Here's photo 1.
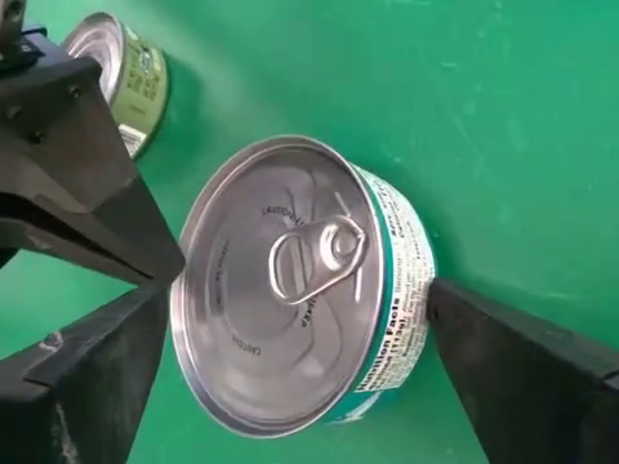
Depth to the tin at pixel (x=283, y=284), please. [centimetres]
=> 11.9
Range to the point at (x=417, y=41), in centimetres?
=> 14.8
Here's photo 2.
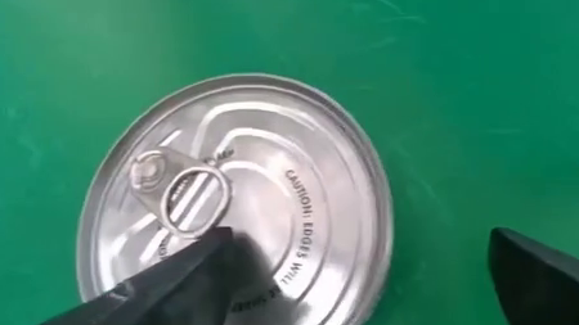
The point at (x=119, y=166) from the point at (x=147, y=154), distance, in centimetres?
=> 1.1
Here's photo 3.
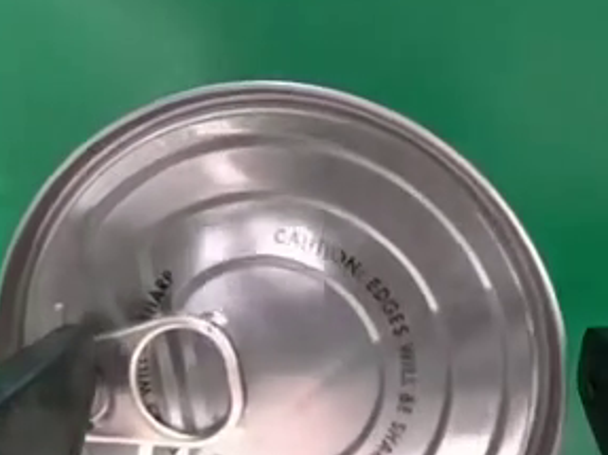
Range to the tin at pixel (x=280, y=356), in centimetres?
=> 11.5
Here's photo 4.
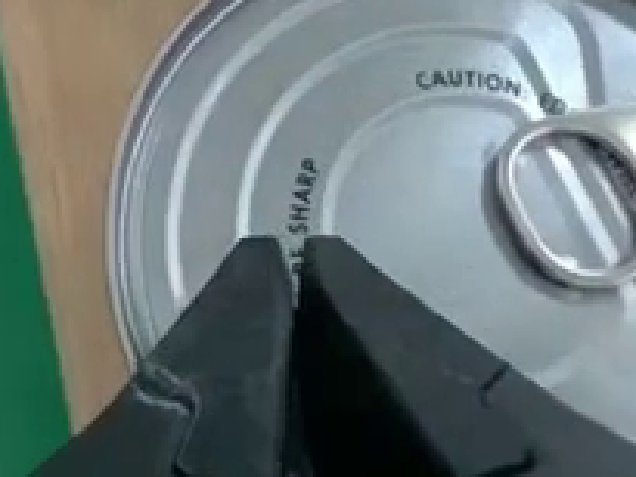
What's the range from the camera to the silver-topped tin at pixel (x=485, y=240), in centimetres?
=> 11.8
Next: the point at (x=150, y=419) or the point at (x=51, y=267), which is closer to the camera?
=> point at (x=150, y=419)
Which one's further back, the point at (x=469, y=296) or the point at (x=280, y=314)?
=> point at (x=469, y=296)
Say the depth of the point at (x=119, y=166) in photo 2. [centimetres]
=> 12.5
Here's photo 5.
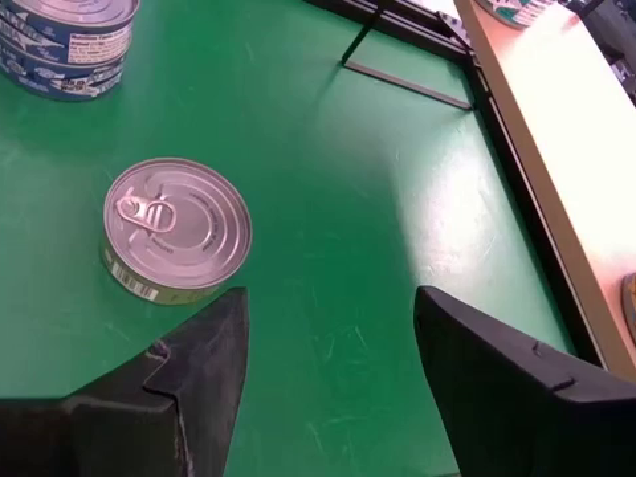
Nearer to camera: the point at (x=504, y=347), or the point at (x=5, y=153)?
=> point at (x=504, y=347)
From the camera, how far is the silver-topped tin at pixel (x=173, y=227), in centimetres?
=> 24.4
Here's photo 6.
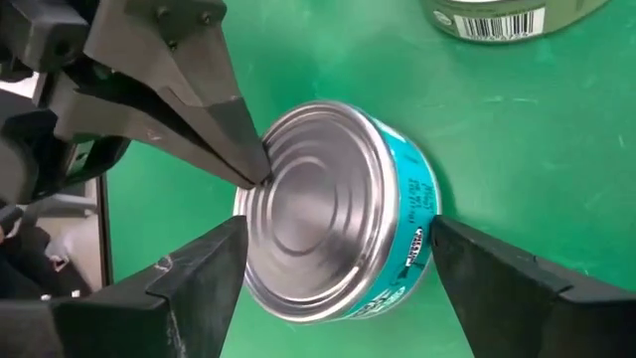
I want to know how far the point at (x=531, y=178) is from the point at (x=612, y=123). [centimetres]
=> 2.9
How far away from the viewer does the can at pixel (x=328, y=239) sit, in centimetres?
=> 10.9
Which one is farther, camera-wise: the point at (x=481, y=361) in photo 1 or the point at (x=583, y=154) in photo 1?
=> point at (x=583, y=154) in photo 1
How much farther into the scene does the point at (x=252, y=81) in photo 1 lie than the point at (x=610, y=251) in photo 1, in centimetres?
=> 7.9
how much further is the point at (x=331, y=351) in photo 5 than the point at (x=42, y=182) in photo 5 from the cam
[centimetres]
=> 4.6
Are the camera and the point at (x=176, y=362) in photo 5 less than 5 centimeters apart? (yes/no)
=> No
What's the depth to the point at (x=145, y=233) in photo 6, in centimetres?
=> 24.1
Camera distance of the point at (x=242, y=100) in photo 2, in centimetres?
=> 11.9
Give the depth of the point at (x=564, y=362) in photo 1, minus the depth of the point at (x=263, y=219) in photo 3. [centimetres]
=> -4.2
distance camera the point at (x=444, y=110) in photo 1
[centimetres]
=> 13.8
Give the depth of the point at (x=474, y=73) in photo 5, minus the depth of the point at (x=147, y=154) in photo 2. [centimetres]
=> 47.0
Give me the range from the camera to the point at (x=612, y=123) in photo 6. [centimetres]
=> 10.6
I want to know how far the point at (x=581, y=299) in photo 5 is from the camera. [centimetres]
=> 22.4
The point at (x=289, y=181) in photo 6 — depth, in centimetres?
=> 12.4
